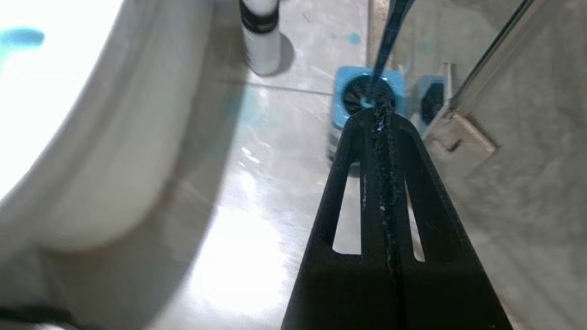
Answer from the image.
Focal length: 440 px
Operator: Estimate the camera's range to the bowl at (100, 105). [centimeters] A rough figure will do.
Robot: Roughly 38 cm from the viewpoint.
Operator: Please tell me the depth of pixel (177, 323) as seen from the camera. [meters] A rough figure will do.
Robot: Close to 0.67 m.
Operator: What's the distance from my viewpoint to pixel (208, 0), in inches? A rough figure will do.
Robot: 33 in, roughly.
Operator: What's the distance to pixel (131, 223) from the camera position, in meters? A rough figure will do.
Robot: It's about 0.70 m away.
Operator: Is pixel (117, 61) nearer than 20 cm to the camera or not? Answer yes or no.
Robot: no
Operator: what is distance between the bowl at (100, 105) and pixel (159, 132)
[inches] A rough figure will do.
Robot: Around 12 in.
